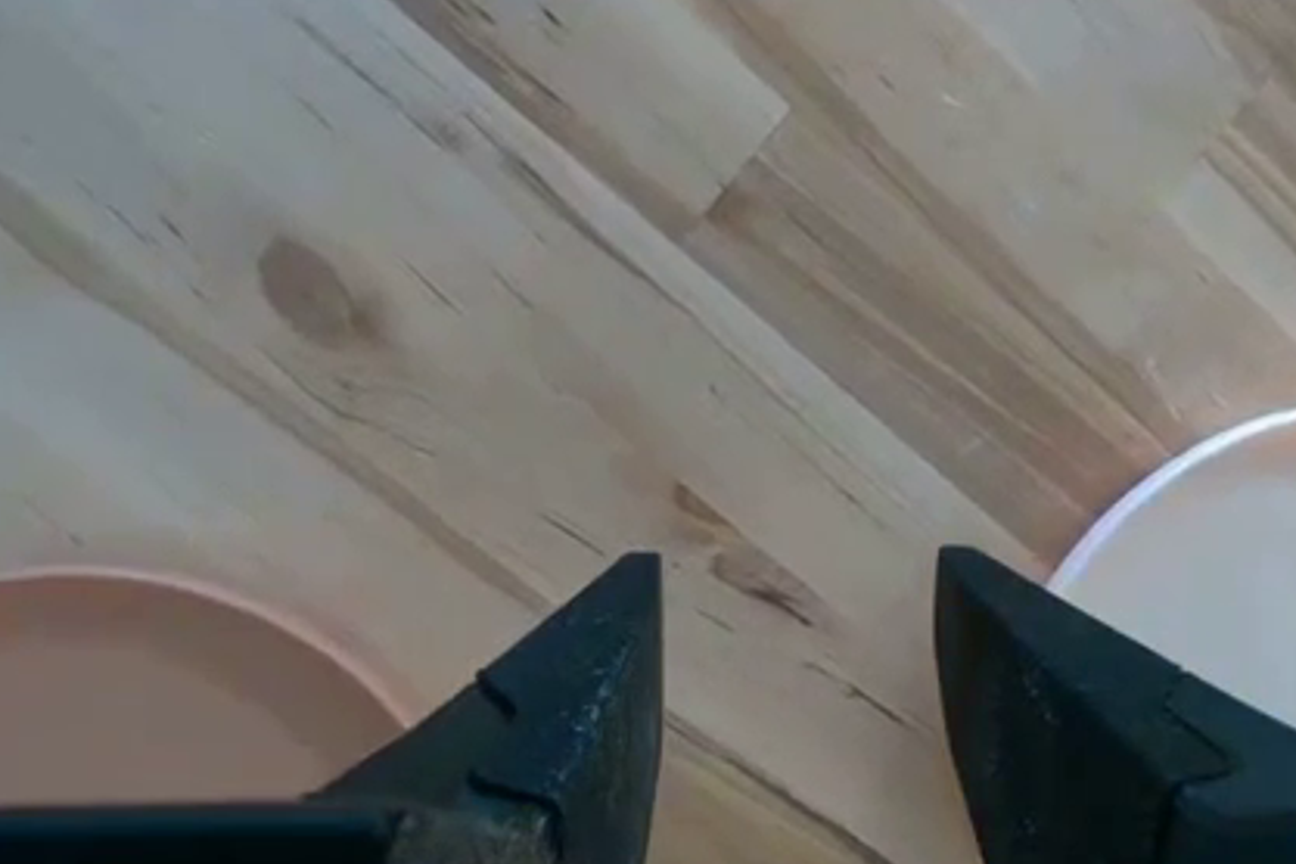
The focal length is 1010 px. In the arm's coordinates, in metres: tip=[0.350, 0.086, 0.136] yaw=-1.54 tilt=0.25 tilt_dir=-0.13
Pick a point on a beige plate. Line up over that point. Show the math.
Beige plate: pixel (51, 685)
Where the gripper would land: (728, 430)
Gap right in the picture: about -0.166 m
Gap up in the picture: about -0.061 m
Picture right, in the arm's axes = (cos(yaw), sin(yaw)) = (cos(-1.54), sin(-1.54)) = (0.031, -1.000)
Picture up, in the arm's axes = (-sin(yaw), cos(yaw)) = (1.000, 0.031)
Move = gap right * picture right + gap up * picture up = -0.166 * (0.031, -1.000) + (-0.061) * (1.000, 0.031) = (-0.066, 0.164) m
Goal = tip + move = (0.350, 0.086) + (-0.066, 0.164) = (0.284, 0.250) m
Distance to move = sqrt((-0.066)^2 + 0.164^2) = 0.177 m
Lined up before the move (within 0.02 m)? 0.177 >= 0.02, so no
